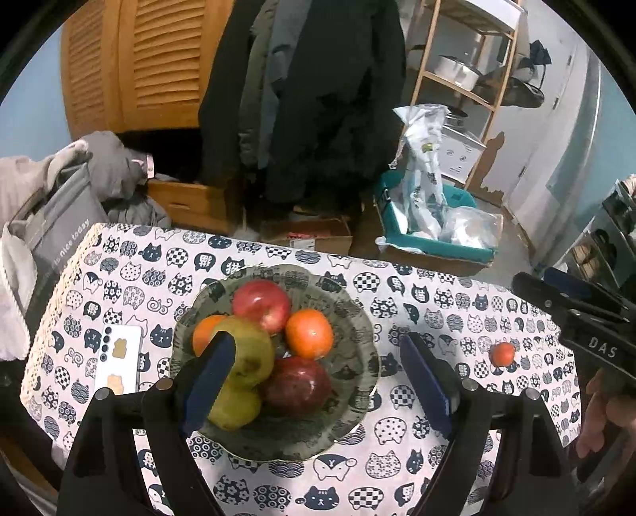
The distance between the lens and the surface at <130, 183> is 540 mm.
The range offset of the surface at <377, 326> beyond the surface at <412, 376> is 230 mm.
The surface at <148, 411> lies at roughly 55 mm from the camera.
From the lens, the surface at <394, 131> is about 485 mm away.
